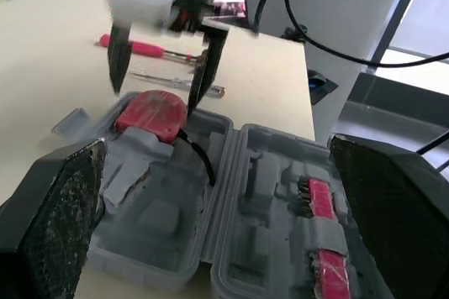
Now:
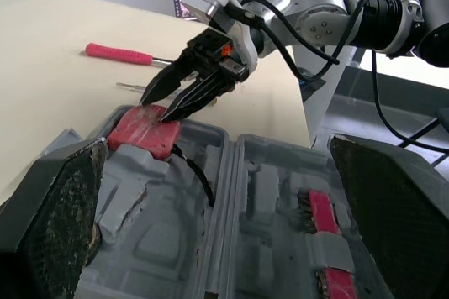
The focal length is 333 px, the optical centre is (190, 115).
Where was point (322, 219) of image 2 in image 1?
[320, 205]
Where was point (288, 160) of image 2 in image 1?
[291, 151]
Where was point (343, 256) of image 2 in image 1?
[337, 240]
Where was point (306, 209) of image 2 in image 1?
[305, 196]
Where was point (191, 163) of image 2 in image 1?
[196, 146]
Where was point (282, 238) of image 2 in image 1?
[279, 220]
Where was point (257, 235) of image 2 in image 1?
[255, 216]
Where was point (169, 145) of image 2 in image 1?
[175, 130]
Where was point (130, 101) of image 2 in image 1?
[140, 88]
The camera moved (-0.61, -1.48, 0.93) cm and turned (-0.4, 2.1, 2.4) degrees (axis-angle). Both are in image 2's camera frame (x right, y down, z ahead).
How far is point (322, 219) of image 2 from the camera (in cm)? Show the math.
Match in image 1: (320, 205)
Lens distortion: small
With the camera's turn undone = (320, 205) rotated by (0.4, -2.1, -2.4) degrees = (309, 196)
Parallax in y = 196 - 219 = -23 px
Pixels from centre = 196 - 115 = 81 px
Depth = (focal length * move down - pixels from centre * move ahead) / parallax = (333 * (-1.48) - 81 * 0.93) / (-23) = (-492.84 - 75.33) / (-23) = -568.17 / (-23) = 24.7 cm
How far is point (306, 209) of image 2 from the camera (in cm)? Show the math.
Match in image 1: (305, 196)
Lens distortion: small
With the camera's turn undone = (305, 196) rotated by (0.4, -2.1, -2.4) degrees = (295, 188)
Parallax in y = 188 - 209 = -21 px
Pixels from centre = 188 - 115 = 73 px
Depth = (focal length * move down - pixels from centre * move ahead) / parallax = (333 * (-1.48) - 73 * 0.93) / (-21) = (-492.84 - 67.89) / (-21) = -560.73 / (-21) = 26.7 cm
